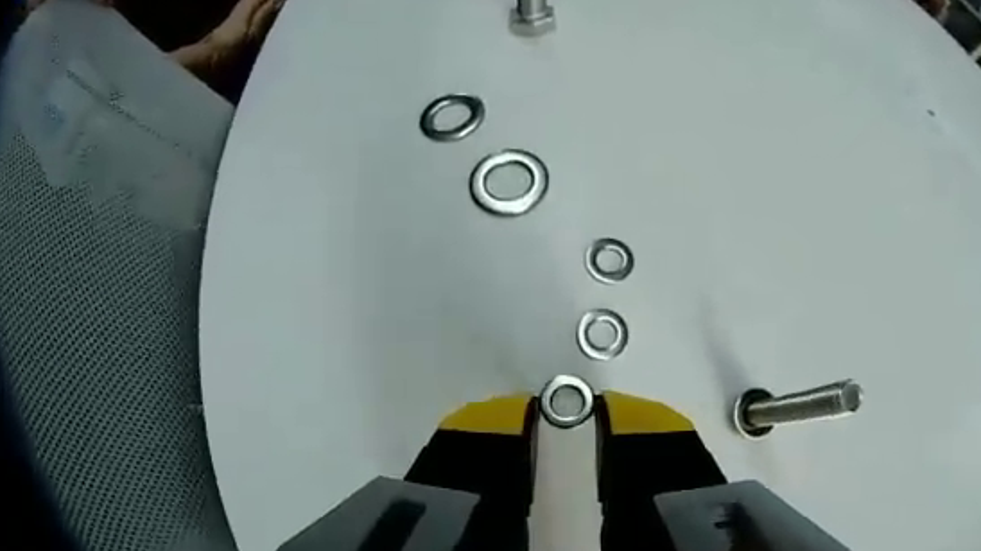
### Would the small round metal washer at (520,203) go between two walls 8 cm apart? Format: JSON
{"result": true}

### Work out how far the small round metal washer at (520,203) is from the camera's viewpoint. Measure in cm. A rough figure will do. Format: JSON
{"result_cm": 17}

